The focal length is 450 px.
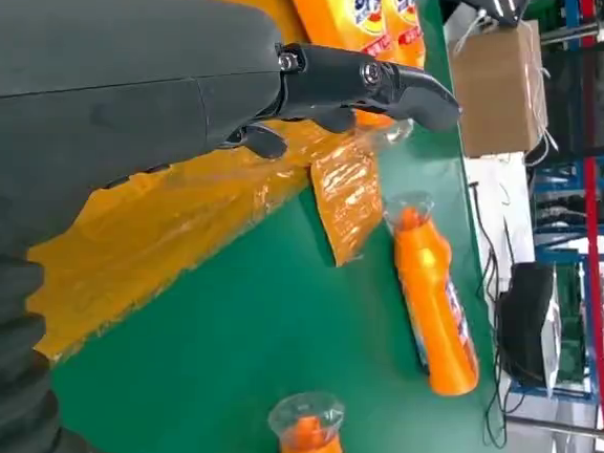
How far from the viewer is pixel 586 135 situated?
5.939 feet

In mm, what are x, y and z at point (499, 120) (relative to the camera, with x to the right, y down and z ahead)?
(357, -193, 784)

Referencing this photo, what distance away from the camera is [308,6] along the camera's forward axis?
0.396 m

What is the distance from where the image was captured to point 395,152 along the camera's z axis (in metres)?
0.599

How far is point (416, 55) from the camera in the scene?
0.502m

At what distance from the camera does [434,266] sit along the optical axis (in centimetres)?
54.6

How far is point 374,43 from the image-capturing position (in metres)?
0.409

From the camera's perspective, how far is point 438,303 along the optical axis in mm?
560

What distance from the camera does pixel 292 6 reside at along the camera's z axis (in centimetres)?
42.6

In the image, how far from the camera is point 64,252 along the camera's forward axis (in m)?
0.272
